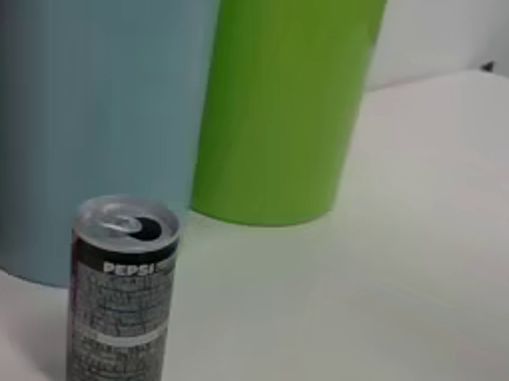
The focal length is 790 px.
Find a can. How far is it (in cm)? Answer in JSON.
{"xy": [120, 306], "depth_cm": 37.5}
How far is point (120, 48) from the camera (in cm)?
42.6
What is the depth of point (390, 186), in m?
0.686
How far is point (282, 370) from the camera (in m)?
0.456
